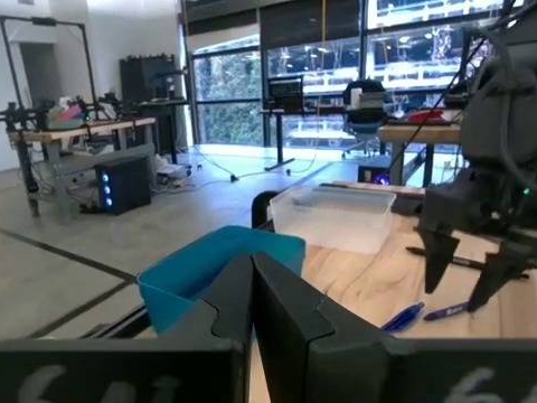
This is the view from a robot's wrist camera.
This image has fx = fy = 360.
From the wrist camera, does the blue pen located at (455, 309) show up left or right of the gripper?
Easy: right.

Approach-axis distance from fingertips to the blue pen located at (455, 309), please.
239 mm forward.

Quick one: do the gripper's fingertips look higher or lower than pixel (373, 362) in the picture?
The gripper's fingertips are higher in the picture.

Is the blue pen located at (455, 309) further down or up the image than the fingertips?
The blue pen located at (455, 309) is further down in the image.

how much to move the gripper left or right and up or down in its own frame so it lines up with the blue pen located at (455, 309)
Move 256 mm right and 189 mm down.

